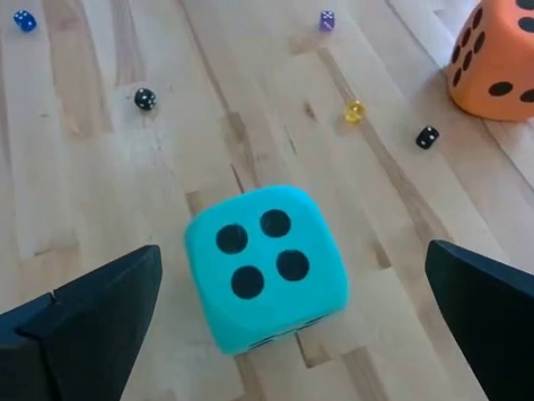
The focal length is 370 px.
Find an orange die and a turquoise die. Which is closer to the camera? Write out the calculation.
Orange die: at (524, 51), depth ≈ 26.9 cm
Turquoise die: at (263, 253), depth ≈ 19.9 cm
Compare the depths: 19.9 < 26.9
Closer to the camera: turquoise die
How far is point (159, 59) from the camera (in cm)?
36.1
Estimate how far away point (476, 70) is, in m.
0.297
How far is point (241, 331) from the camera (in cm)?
18.6
